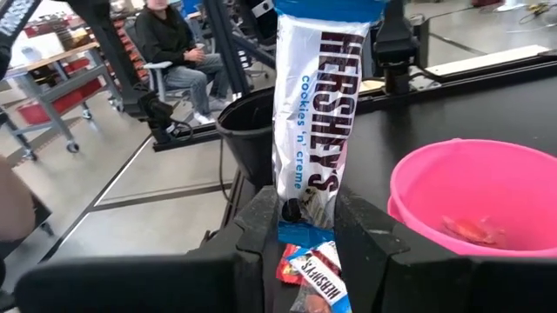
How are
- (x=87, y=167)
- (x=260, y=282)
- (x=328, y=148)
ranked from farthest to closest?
1. (x=87, y=167)
2. (x=328, y=148)
3. (x=260, y=282)

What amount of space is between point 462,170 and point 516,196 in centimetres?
5.2

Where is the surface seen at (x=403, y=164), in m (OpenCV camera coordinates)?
(0.131, 0.010, 0.293)

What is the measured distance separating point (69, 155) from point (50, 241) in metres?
1.74

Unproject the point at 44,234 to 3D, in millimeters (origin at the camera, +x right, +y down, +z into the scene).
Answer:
(-1678, 574, 2014)

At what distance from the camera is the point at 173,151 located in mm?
2698

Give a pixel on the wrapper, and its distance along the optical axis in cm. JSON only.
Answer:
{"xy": [306, 204], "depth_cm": 9.9}

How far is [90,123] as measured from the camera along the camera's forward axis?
4166 mm

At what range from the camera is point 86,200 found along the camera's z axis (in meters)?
2.30

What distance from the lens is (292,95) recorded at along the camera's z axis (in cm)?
8.9

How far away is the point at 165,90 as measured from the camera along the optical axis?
8.480ft

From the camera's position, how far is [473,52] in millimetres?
2854

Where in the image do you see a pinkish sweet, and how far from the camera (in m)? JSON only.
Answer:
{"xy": [470, 228], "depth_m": 0.305}

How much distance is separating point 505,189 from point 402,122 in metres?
0.31

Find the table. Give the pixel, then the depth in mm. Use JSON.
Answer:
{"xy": [393, 132], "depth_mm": 560}

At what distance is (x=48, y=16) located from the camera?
9.380ft

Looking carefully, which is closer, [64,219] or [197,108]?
[64,219]

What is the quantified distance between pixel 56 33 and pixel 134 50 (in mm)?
1157

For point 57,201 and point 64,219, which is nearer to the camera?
point 64,219

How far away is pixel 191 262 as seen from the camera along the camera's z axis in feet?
0.11
